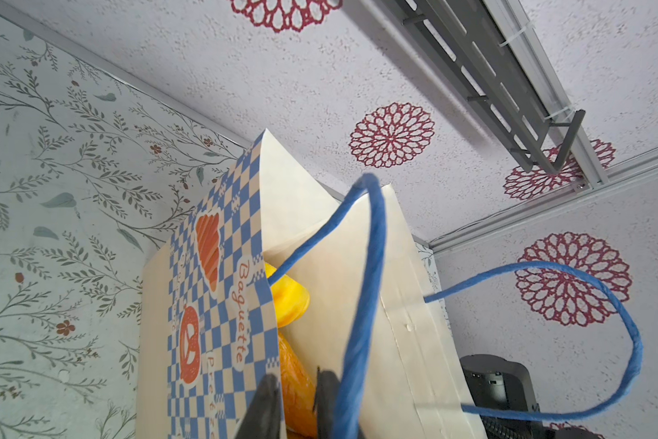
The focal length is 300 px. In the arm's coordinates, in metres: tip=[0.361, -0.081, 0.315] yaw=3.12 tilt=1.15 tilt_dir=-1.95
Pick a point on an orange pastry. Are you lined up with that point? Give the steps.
Orange pastry: pixel (207, 222)
Spot straight below the gripper: (108, 411)
Error right in the picture ≈ 0.001 m
Error up in the picture ≈ 0.114 m
Picture right, in the arm's axes = (cos(yaw), sin(yaw)) = (cos(3.12), sin(3.12)) = (-1.000, 0.022)
Picture up, in the arm's axes = (-sin(yaw), cos(yaw)) = (-0.022, -1.000)
Move = error right · picture right + error up · picture up = 0.001 · (-1.000, 0.022) + 0.114 · (-0.022, -1.000) = (-0.004, -0.114) m
New position = tip + move = (0.361, -0.081) + (-0.004, -0.114) = (0.357, -0.195) m
Length of the move = √((-0.004)² + (-0.114)²) = 0.114 m
Lined up (within 0.02 m)? 0.114 ≥ 0.02, so no
